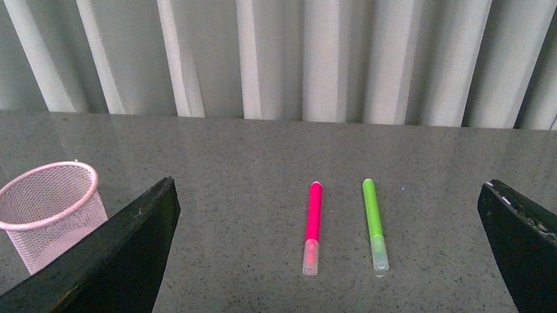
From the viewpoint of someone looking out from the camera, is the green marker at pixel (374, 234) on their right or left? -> right
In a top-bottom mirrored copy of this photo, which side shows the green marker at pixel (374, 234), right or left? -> right
